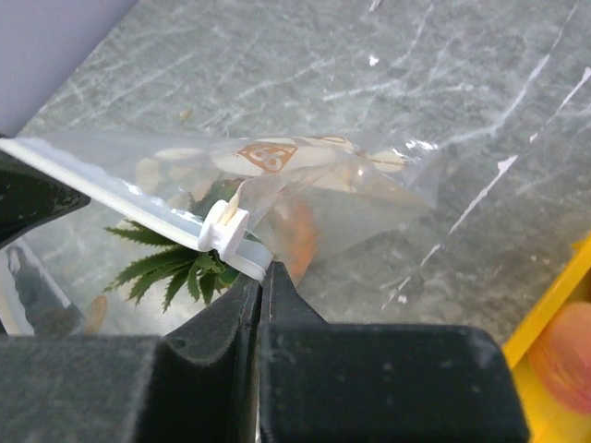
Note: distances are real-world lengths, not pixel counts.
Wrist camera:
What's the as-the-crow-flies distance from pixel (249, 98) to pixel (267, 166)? approximately 33.6 centimeters
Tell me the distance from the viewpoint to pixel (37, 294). approximately 46.4 centimeters
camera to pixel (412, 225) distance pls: approximately 39.5 centimeters
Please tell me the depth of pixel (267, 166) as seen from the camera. approximately 15.7 centimeters
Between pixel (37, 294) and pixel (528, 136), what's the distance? approximately 56.4 centimeters
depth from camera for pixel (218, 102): approximately 47.5 centimeters
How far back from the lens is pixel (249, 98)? approximately 46.7 centimeters
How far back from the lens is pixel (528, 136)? approximately 39.1 centimeters
